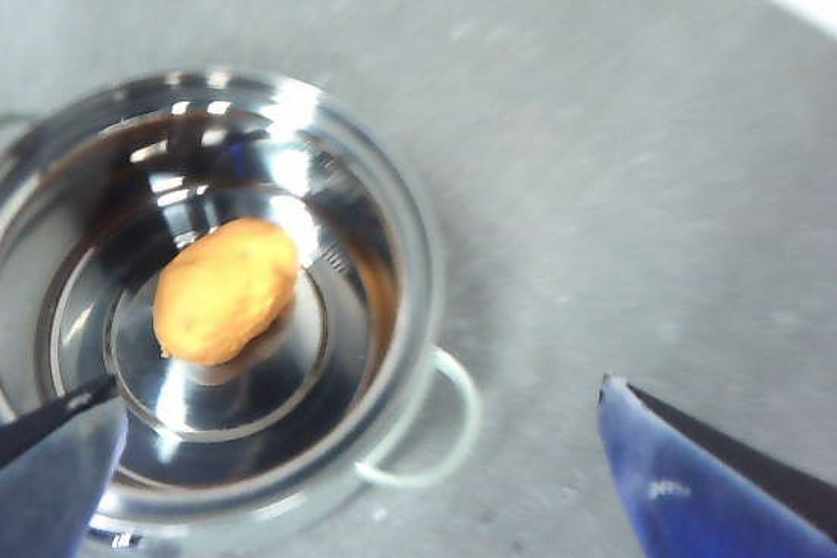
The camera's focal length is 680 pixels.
The width across the potato near (226, 290) works out to 6.3 cm.
The distance from the camera to the pot near (413, 264) is 34.8 cm.
The range from the camera to the potato near (226, 290) is 36.4 cm.
The length of the potato near (226, 290) is about 9.2 cm.
